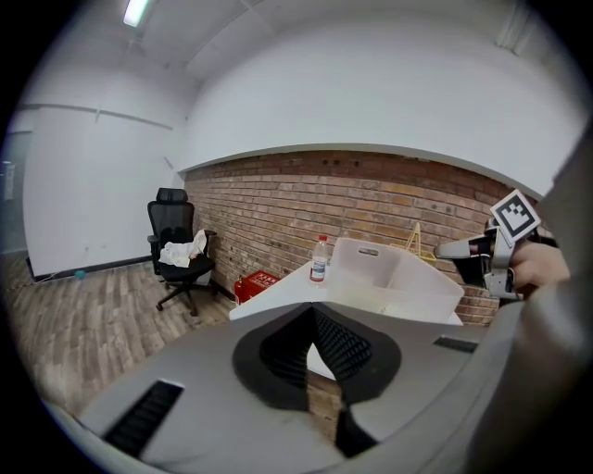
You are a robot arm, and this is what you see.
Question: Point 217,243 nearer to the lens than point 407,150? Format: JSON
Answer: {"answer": false}

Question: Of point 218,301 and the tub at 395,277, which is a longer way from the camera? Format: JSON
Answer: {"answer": "point 218,301"}

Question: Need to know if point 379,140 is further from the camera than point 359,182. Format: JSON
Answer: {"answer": false}

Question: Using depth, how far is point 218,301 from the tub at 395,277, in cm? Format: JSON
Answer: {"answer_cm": 160.5}

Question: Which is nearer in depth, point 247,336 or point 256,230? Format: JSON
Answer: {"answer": "point 247,336"}

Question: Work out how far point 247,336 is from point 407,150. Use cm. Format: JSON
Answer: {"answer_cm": 79.4}

